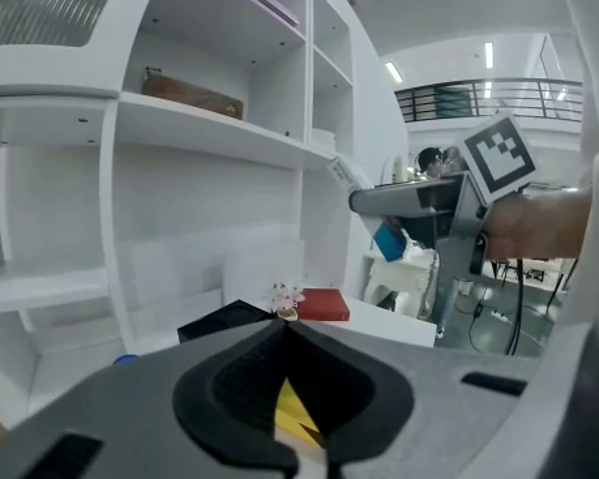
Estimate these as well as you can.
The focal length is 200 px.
- Distance of the container @ [219, 320] from the lens in inches? A rough figure will do. Spell it out.
- eighteen inches
- Point [367, 218] is how far from point [372, 274] in inches? A rough figure will do. Spell it out.
- fifty-four inches
- Of point [285, 285] and point [376, 85], which has the smaller depth?
- point [285, 285]
